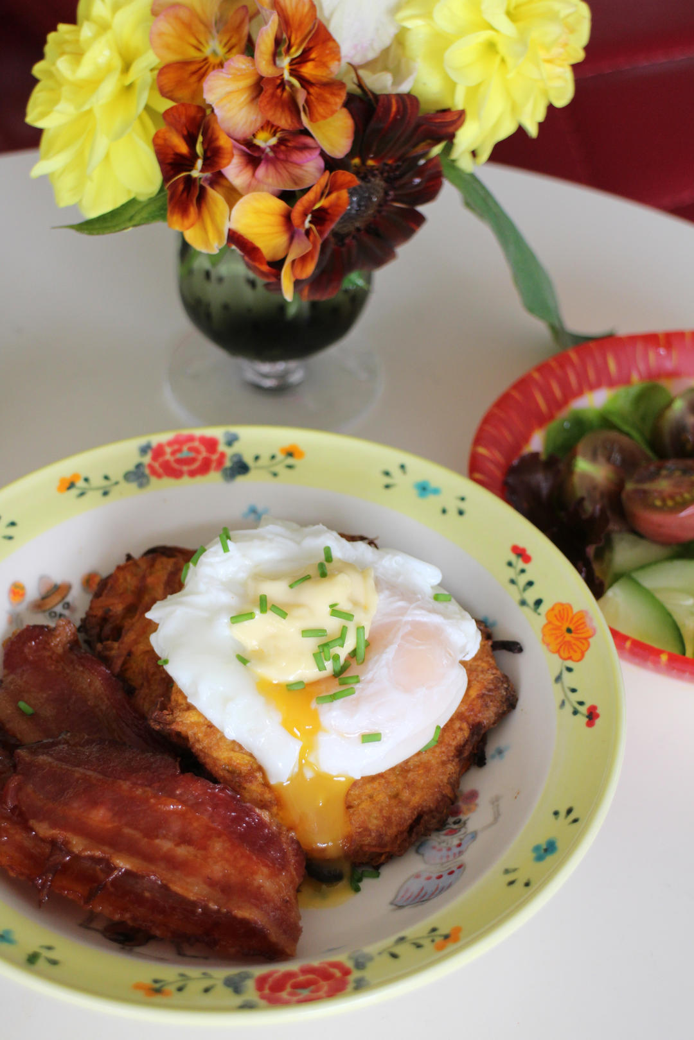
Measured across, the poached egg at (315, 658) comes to 0.09 m.
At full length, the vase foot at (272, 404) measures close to 0.08 m.
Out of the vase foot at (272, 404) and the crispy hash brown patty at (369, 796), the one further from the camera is the vase foot.
